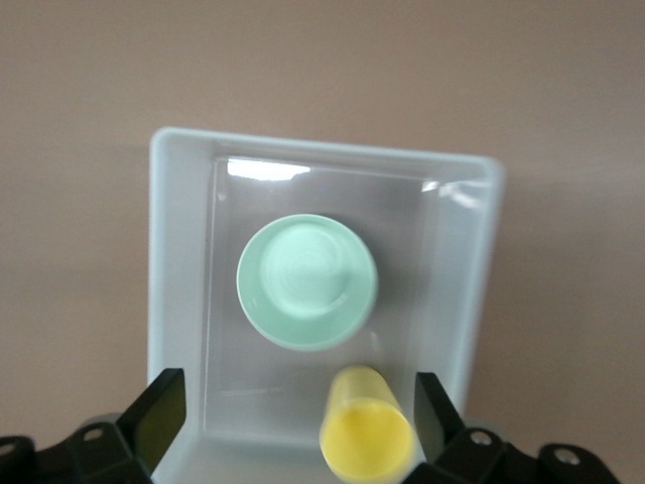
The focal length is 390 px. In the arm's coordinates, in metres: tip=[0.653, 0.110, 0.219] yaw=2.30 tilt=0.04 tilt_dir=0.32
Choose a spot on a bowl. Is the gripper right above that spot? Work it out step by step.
Bowl: pixel (306, 280)
Spot straight below the gripper: (319, 280)
Gap right in the image ≈ -0.012 m
Gap up in the image ≈ 0.000 m
Image right, in the arm's axes = (cos(yaw), sin(yaw)) = (cos(2.30), sin(2.30)) = (-0.666, 0.746)
Image up, in the arm's axes = (-sin(yaw), cos(yaw)) = (-0.746, -0.666)
Move = gap right * image right + gap up * image up = -0.012 * (-0.666, 0.746) + 0.000 * (-0.746, -0.666) = (0.008, -0.009) m
New position = tip + move = (0.653, 0.110) + (0.008, -0.009) = (0.661, 0.101) m
Length of the move = sqrt(0.008^2 + (-0.009)^2) = 0.012 m
Lined up (within 0.02 m)? 0.012 < 0.02, so yes
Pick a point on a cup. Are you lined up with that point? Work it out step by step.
Cup: pixel (364, 432)
Spot straight below the gripper: (319, 280)
Gap right in the image ≈ 0.041 m
Gap up in the image ≈ -0.129 m
Image right, in the arm's axes = (cos(yaw), sin(yaw)) = (cos(2.30), sin(2.30)) = (-0.666, 0.746)
Image up, in the arm's axes = (-sin(yaw), cos(yaw)) = (-0.746, -0.666)
Move = gap right * image right + gap up * image up = 0.041 * (-0.666, 0.746) + (-0.129) * (-0.746, -0.666) = (0.069, 0.117) m
New position = tip + move = (0.653, 0.110) + (0.069, 0.117) = (0.722, 0.227) m
Length of the move = sqrt(0.069^2 + 0.117^2) = 0.136 m
Lined up (within 0.02 m)? 0.136 >= 0.02, so no
